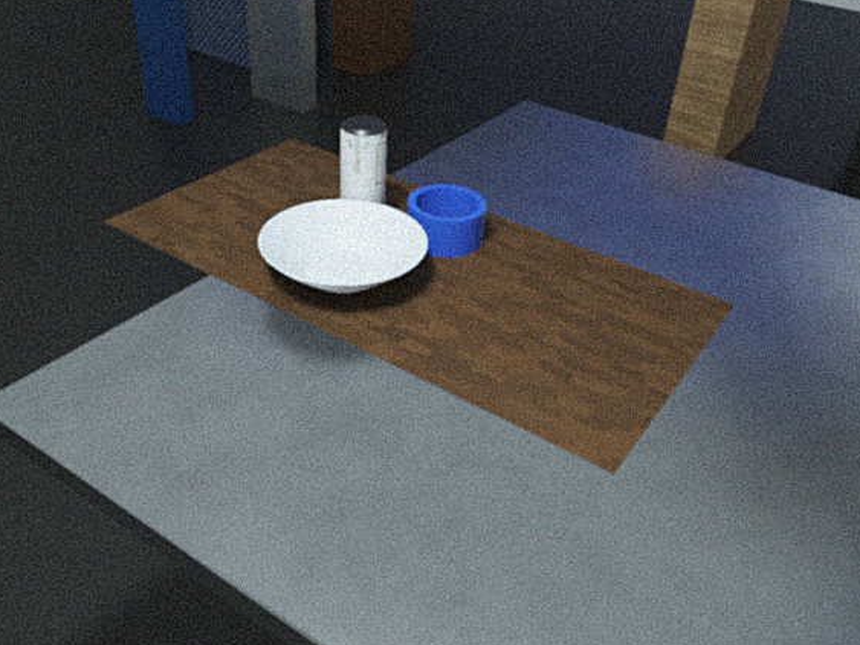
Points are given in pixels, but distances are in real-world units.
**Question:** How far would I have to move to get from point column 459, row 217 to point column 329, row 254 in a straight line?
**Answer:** 6.1 inches

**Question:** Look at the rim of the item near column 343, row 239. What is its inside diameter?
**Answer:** 7.0 inches

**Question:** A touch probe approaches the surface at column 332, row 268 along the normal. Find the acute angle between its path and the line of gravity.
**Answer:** 0 degrees

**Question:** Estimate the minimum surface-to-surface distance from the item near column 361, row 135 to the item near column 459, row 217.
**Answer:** 1.2 inches

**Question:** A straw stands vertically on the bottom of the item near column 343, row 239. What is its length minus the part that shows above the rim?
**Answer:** 1.6 inches

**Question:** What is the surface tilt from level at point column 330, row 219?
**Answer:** 41 degrees

